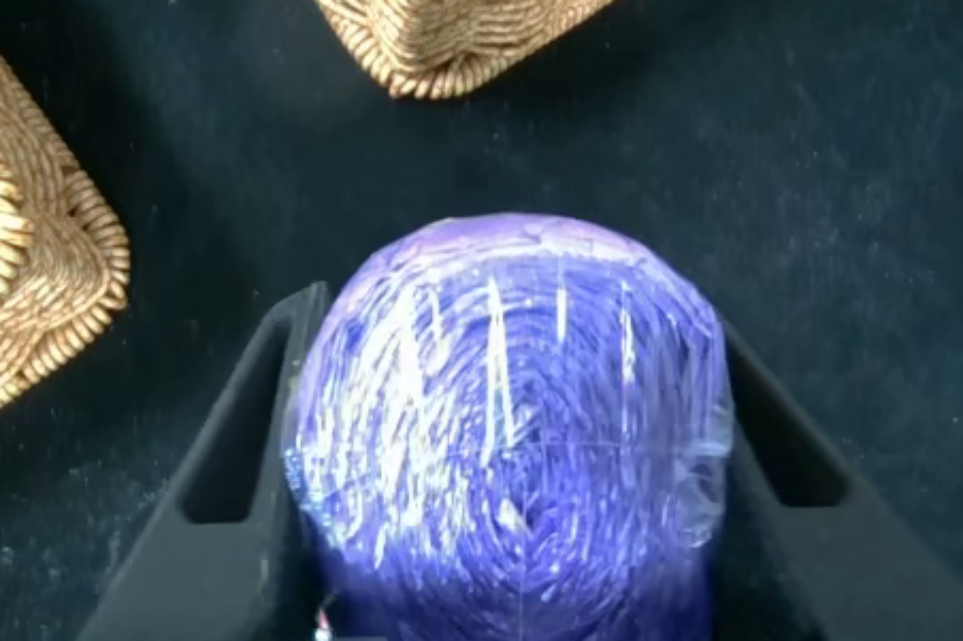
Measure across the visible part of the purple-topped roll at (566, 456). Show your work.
Physical size ≈ 4.9 cm
Edges: (288, 456), (725, 456)
Size in the image = 725 − 288 = 437 px
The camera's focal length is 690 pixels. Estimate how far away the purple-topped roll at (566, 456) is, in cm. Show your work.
Depth = focal length × physical size / size in the image = 690 × 4.9 / 437 = 7.7 cm
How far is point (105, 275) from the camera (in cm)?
17.5
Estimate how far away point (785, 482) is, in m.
0.078
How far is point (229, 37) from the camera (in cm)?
19.3
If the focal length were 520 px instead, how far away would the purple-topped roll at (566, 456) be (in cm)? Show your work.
Depth = focal length × physical size / size in the image = 520 × 4.9 / 437 = 5.8 cm
